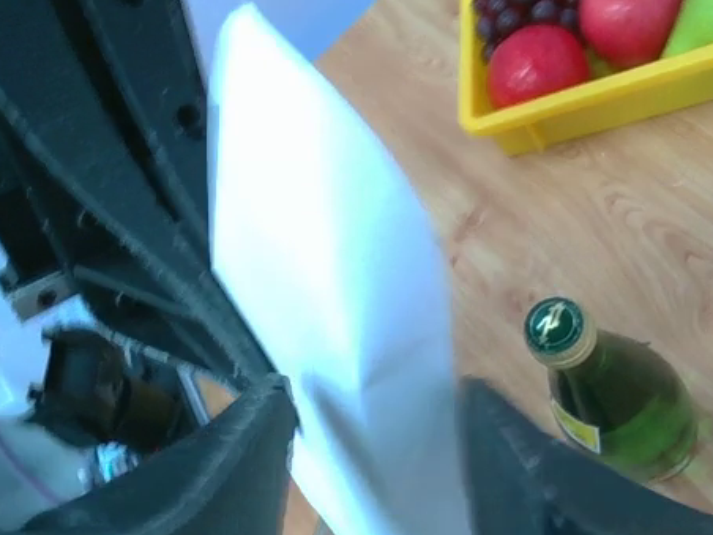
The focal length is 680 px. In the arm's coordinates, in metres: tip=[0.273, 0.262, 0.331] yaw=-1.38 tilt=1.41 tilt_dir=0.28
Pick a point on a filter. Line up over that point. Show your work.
Filter: pixel (336, 295)
Spot straight below the gripper: (356, 390)
Error right in the picture ≈ 0.012 m, ignoring height (the point only appears left of the landing spot because of the viewpoint)
Error up in the picture ≈ 0.006 m
Picture right, in the arm's axes = (cos(yaw), sin(yaw)) = (cos(-1.38), sin(-1.38)) = (0.190, -0.982)
Picture up, in the arm's axes = (-sin(yaw), cos(yaw)) = (0.982, 0.190)
Move = error right * picture right + error up * picture up = 0.012 * (0.190, -0.982) + 0.006 * (0.982, 0.190) = (0.008, -0.011) m
Target = tip + move = (0.273, 0.262) + (0.008, -0.011) = (0.281, 0.251) m
Length of the move = sqrt(0.008^2 + (-0.011)^2) = 0.014 m
Lined up before moving (within 0.02 m)? 0.014 < 0.02, so yes
